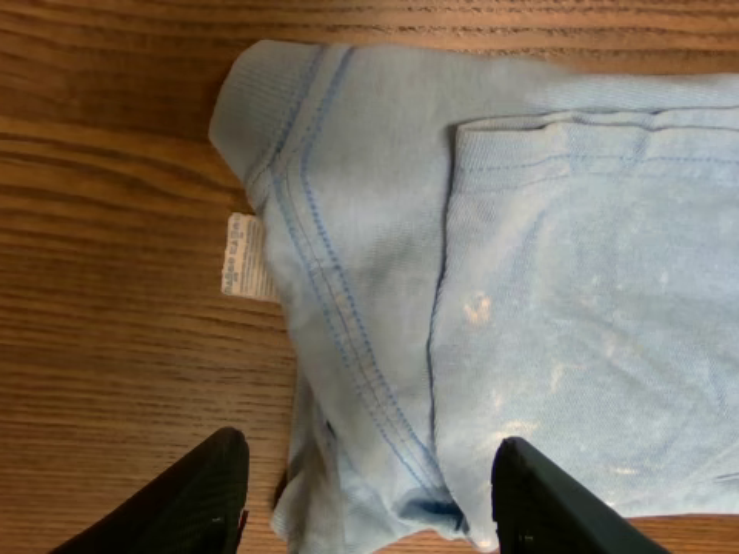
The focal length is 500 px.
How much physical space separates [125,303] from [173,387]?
3.2 centimetres

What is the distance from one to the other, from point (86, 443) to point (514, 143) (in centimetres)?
17.4

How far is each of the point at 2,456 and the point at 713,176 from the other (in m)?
0.259

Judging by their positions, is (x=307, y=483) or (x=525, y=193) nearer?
(x=525, y=193)

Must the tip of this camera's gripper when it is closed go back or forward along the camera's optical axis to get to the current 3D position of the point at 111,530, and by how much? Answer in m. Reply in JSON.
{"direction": "back", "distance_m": 0.037}

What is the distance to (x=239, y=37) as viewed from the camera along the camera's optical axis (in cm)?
13.7

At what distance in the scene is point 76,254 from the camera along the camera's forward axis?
5.97 inches

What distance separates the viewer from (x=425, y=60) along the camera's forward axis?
0.143m

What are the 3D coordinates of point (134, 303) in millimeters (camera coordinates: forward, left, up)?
(158, 74, -9)

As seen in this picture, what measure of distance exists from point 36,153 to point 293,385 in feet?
0.343

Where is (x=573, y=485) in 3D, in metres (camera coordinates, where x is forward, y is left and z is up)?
(0.070, -0.029, -0.030)

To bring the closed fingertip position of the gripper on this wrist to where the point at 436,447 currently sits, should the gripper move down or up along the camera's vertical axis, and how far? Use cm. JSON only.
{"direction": "down", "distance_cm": 2.6}

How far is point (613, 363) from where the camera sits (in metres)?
0.181

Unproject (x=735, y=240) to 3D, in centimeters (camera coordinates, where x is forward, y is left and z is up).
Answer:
(17.2, -12.8, 1.3)

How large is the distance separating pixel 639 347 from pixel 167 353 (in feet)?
0.545

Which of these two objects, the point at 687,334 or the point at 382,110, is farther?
the point at 687,334

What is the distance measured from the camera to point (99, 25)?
13.3 cm

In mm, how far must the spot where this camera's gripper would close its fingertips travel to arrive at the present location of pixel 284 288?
72

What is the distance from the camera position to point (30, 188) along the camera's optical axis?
0.144m

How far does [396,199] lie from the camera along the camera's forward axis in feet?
0.500

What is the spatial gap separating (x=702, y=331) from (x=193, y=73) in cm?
19.4

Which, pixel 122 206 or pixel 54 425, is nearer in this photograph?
pixel 122 206

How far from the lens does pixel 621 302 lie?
0.175m

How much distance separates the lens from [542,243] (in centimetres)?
16.3

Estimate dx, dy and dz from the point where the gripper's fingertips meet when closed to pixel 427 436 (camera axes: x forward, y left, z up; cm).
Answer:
(8.0, -2.0, -2.2)
